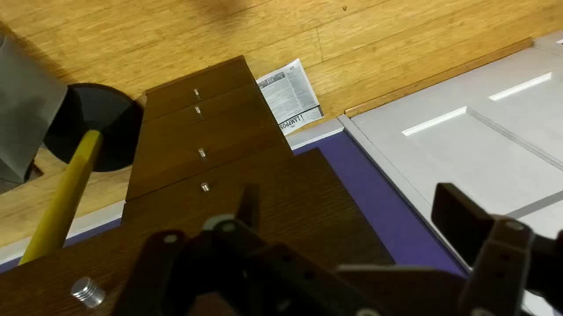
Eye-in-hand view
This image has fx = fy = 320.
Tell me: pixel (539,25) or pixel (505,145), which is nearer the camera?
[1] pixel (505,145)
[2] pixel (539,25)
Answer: [1]
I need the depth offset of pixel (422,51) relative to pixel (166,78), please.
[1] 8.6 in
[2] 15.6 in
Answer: [1]
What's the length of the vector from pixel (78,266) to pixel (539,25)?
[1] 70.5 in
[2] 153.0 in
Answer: [1]
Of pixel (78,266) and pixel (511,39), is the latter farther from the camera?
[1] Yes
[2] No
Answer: [1]
